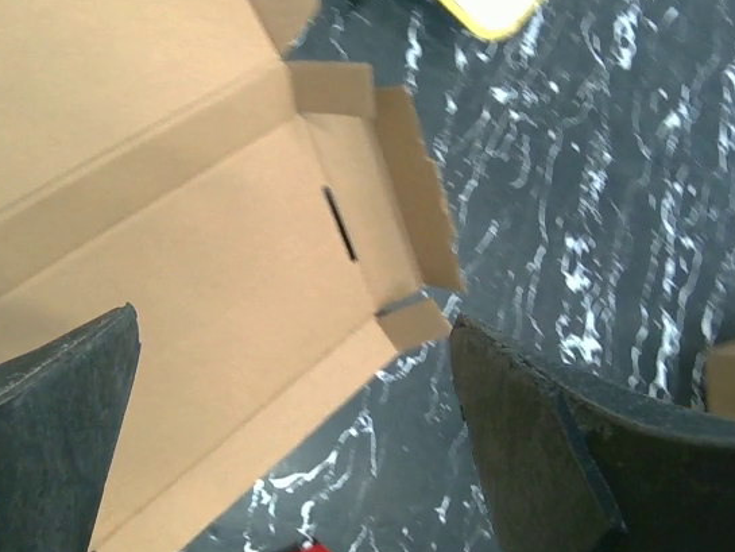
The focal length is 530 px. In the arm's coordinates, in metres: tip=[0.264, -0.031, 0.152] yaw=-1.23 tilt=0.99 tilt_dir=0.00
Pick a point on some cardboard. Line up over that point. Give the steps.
Cardboard: at (101, 138)
Where the gripper would land: (186, 304)
Error right in the image ≈ -0.043 m
Error up in the image ≈ 0.067 m
Image right, in the arm's axes = (cos(yaw), sin(yaw)) = (cos(-1.23), sin(-1.23)) = (0.334, -0.942)
Image up, in the arm's axes = (-sin(yaw), cos(yaw)) = (0.942, 0.334)
Move = error right × image right + error up × image up = -0.043 × (0.334, -0.942) + 0.067 × (0.942, 0.334) = (0.049, 0.063) m
Target = tip + move = (0.264, -0.031) + (0.049, 0.063) = (0.313, 0.032) m
Distance to move = √(0.049² + 0.063²) = 0.080 m
Lined up before moving (within 0.02 m)? 0.080 ≥ 0.02, so no
